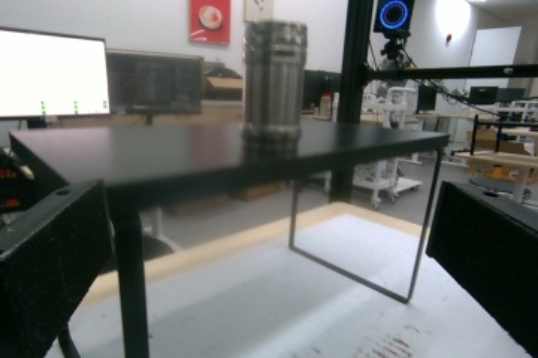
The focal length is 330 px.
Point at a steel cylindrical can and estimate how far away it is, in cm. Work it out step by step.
Position in the image: (274, 78)
Edge pixels: (244, 87), (302, 88)
Span in the image = √((302 − 244)² + (88 − 87)²) = 58 px
Actual span ≈ 3.8 cm
Distance from the camera = focal length × actual span ÷ span in the image = 330 × 3.8 ÷ 58 = 21.6 cm
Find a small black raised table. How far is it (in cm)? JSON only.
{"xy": [166, 155], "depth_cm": 19.7}
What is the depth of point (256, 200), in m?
2.92
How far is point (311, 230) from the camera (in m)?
0.63
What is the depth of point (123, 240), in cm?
14.2
